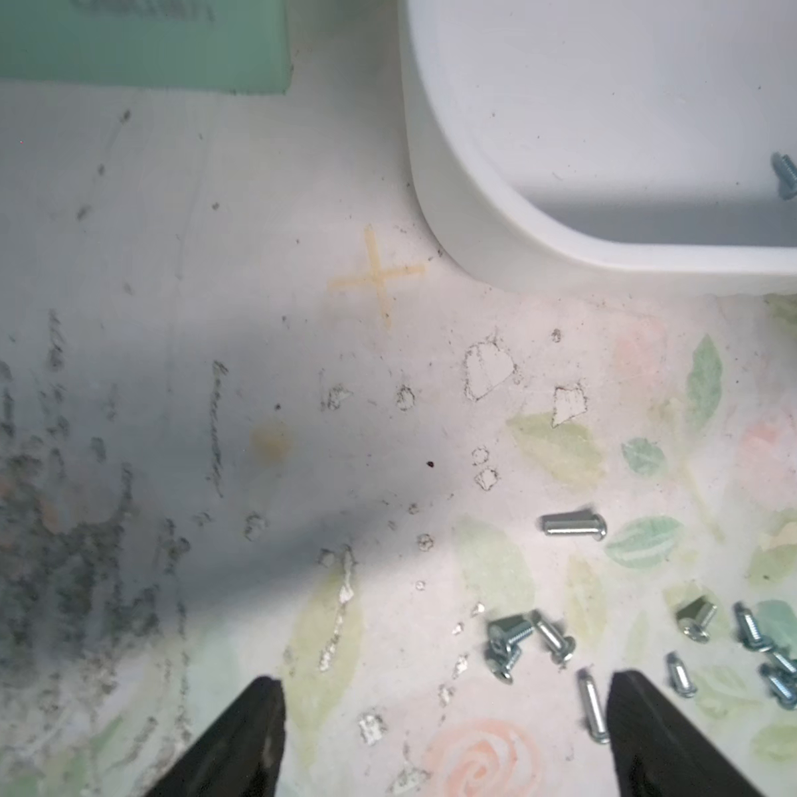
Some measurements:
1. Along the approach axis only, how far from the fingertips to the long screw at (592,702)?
2.0 inches
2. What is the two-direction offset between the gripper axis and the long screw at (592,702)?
2.3 inches to the right; 3.4 inches down
